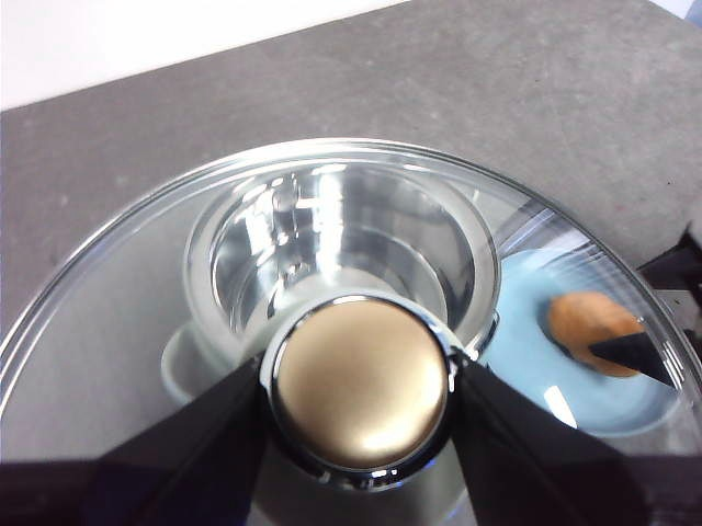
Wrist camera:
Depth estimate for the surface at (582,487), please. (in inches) 2.6 inches
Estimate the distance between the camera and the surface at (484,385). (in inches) 4.2 inches
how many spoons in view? There are no spoons in view.
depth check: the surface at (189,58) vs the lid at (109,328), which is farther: The surface at (189,58)
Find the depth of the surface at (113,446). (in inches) 16.2 inches
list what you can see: A clear lid with a gold-beige knob, a shiny metal pot, a light blue plate, an orange lumpy item on the plate, and black gripper parts.
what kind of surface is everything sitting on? A plain dark grey surface
